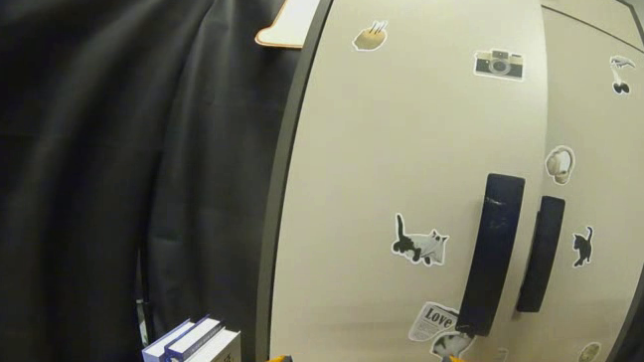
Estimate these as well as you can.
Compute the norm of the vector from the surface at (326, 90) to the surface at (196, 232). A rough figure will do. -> approx. 52 cm
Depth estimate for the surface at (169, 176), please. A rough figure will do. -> approx. 68 cm
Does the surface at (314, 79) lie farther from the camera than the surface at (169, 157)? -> no
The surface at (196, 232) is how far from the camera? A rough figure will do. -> approx. 68 cm
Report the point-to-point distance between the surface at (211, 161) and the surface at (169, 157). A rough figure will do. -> approx. 11 cm
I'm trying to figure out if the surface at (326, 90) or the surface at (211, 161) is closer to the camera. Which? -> the surface at (326, 90)
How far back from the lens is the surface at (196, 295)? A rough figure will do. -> approx. 67 cm
